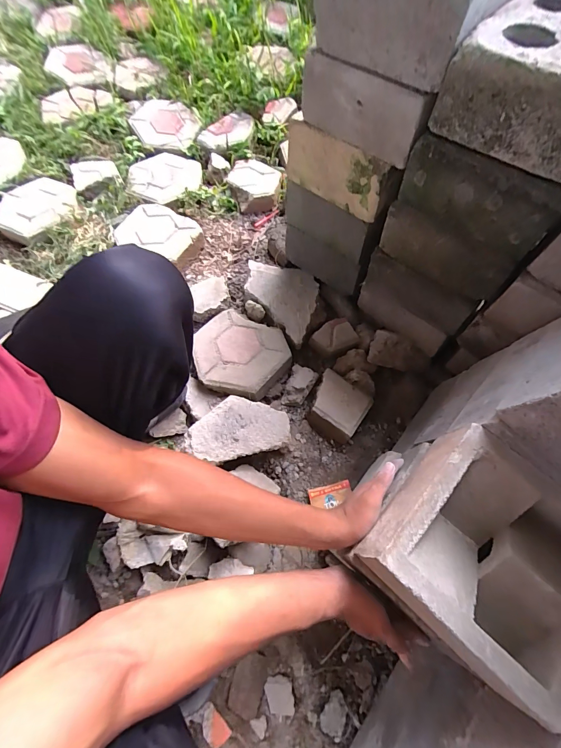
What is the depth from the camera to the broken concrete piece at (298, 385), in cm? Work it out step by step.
Opposite edges: (307, 367), (291, 406)
Physical size across the view ≈ 9.0 cm
Size in pixels = √((307 − 291)² + (406 − 367)²) = 42 px
Focal length ≈ 330 px
Depth = focal length × physical size ÷ size in pixels = 330 × 9.0 ÷ 42 = 70.7 cm
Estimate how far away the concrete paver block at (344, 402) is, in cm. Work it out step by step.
Opposite edges: (351, 384), (319, 434)
Physical size across the view ≈ 12.2 cm
Size in pixels = √((351 − 319)² + (434 − 384)²) = 59 px
Depth = focal length × physical size ÷ size in pixels = 330 × 12.2 ÷ 59 = 68.2 cm
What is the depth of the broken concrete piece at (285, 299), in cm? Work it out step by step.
Opposite edges: (249, 260), (317, 326)
Physical size across the view ≈ 22.0 cm
Size in pixels = √((317 − 249)² + (326 − 260)²) = 95 px
Depth = focal length × physical size ÷ size in pixels = 330 × 22.0 ÷ 95 = 76.4 cm
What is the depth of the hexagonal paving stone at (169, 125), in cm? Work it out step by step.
Opposite edges: (129, 123), (201, 123)
Physical size across the view ≈ 22.0 cm
Size in pixels = 201 − 129 = 72 px
Depth = focal length × physical size ÷ size in pixels = 330 × 22.0 ÷ 72 = 100.8 cm
